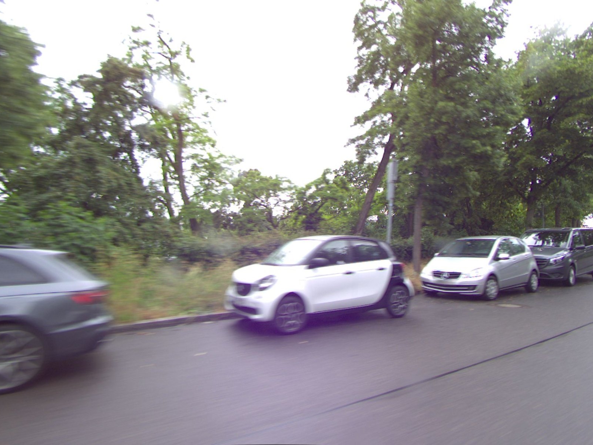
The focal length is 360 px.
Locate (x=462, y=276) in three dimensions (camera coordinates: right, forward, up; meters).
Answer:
(4.07, 9.19, -1.27)

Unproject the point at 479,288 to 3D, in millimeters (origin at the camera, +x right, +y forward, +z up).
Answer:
(4414, 9045, -1538)

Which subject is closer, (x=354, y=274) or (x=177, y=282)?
(x=354, y=274)

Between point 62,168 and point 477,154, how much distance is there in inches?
490

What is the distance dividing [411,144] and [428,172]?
1.31 m

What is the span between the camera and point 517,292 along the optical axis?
1005 cm

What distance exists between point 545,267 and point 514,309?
6110 millimetres

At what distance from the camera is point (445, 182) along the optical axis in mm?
13334

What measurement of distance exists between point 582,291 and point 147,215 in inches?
532

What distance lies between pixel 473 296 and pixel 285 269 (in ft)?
19.0

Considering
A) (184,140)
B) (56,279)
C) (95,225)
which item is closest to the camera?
(56,279)

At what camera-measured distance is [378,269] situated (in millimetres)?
6922

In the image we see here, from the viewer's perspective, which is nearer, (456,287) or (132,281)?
(132,281)

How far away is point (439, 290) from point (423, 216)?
11.9 ft

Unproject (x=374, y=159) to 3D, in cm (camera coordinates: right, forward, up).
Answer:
(421, 2014, 330)

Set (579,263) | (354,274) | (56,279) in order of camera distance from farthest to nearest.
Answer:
(579,263)
(354,274)
(56,279)

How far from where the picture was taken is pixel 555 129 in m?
15.3

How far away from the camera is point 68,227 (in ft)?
31.5

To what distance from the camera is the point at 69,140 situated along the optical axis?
36.4 feet

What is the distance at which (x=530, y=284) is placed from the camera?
35.3ft

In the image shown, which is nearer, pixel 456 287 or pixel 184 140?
pixel 456 287

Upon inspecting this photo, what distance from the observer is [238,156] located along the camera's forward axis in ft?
61.2

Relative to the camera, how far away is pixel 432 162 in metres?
12.7
